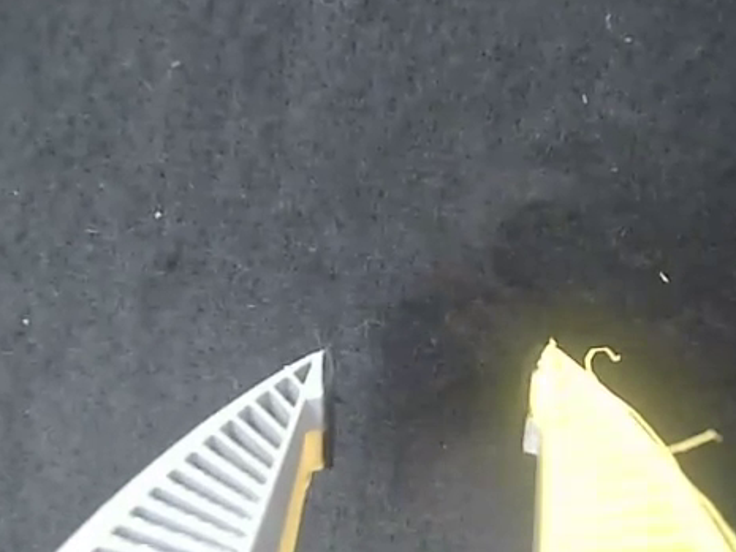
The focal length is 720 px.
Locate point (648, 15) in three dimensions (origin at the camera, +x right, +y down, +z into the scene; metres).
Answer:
(0.050, -0.046, 0.126)

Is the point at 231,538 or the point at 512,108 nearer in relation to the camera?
the point at 231,538

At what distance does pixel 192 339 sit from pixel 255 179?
0.03 meters

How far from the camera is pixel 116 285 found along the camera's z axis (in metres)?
0.14

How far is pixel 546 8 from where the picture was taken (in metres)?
0.13

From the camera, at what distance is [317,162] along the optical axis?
13.4 centimetres

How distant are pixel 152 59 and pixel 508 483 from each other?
10.4 centimetres

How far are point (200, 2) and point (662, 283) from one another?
0.325 feet

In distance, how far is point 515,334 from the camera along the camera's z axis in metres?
0.14

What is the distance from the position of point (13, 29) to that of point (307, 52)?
0.05 meters

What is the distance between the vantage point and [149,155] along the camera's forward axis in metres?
0.14

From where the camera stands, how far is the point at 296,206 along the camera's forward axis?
0.445 ft

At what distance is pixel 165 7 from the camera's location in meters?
0.13

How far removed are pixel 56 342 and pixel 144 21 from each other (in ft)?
0.21

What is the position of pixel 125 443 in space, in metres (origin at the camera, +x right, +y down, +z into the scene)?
(-0.048, 0.033, 0.145)

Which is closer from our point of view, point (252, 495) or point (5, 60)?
point (252, 495)

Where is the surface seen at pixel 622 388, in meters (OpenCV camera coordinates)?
(0.048, 0.021, 0.135)

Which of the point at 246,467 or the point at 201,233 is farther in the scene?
the point at 201,233

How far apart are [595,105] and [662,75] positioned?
0.01 metres

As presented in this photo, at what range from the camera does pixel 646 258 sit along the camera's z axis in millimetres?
132

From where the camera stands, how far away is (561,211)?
0.432 feet
